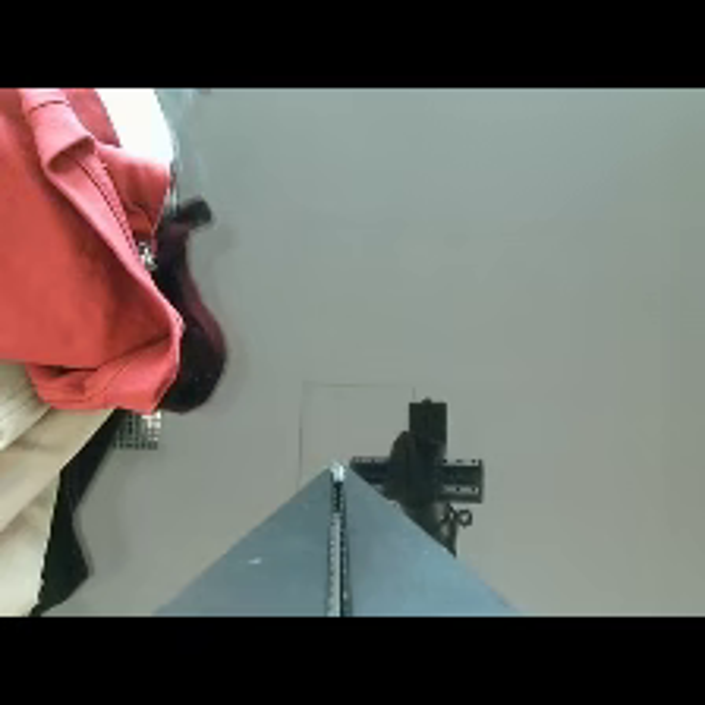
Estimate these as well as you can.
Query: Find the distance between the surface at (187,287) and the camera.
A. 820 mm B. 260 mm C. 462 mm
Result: C
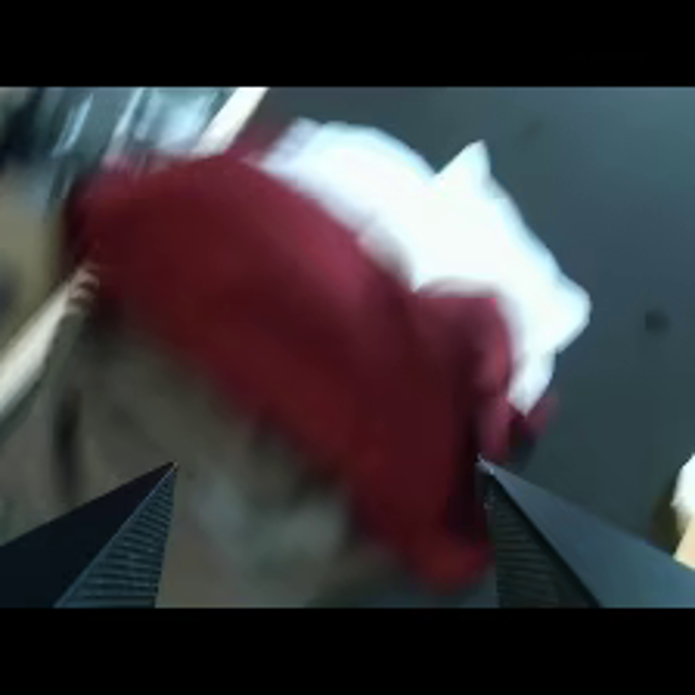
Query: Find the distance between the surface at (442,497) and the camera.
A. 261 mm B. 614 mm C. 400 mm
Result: C
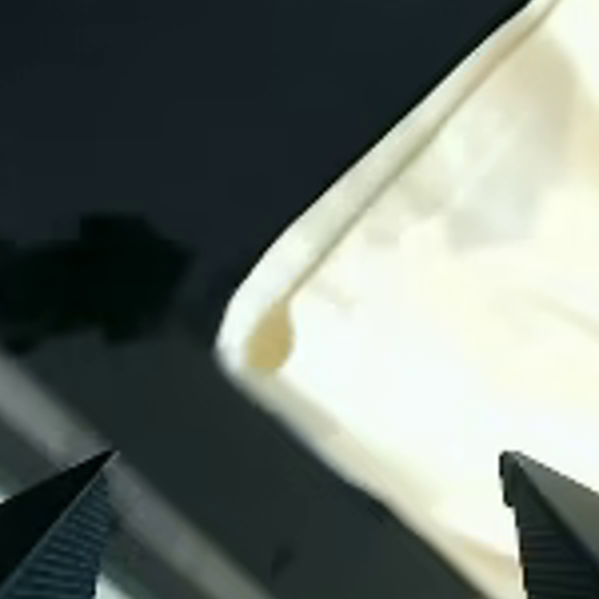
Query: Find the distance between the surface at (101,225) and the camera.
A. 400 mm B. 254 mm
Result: B
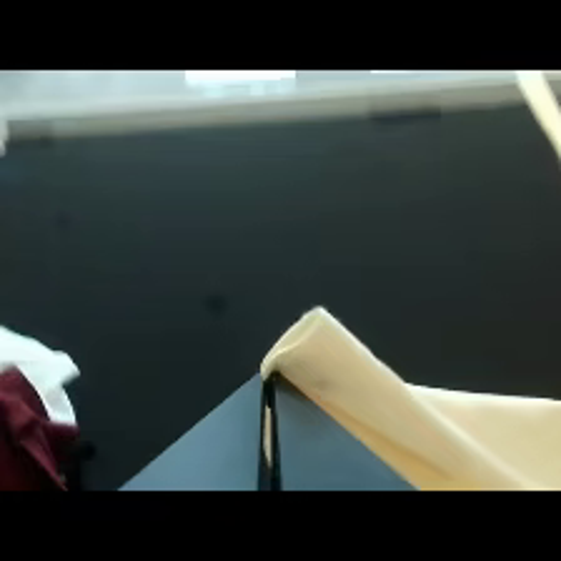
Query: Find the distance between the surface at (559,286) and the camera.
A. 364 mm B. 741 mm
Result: B
